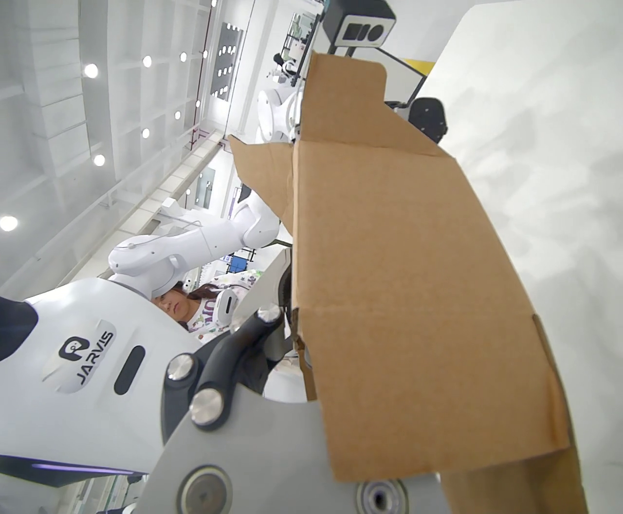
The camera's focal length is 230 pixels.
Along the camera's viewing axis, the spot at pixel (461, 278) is 0.068 meters out.
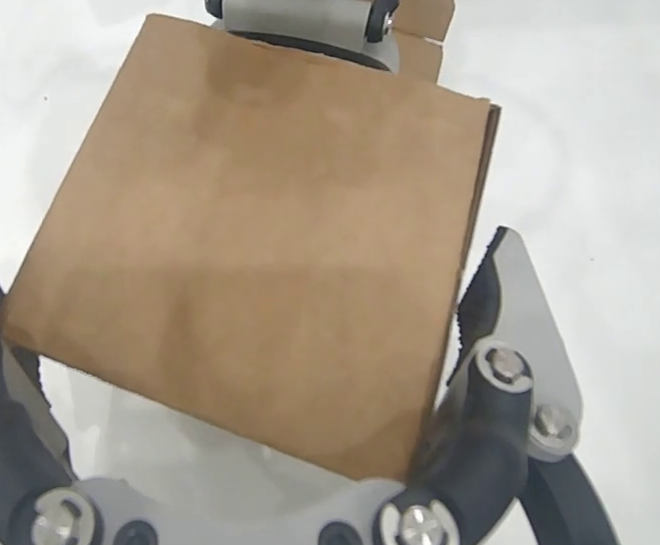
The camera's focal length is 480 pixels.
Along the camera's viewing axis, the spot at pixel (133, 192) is 0.091 meters out.
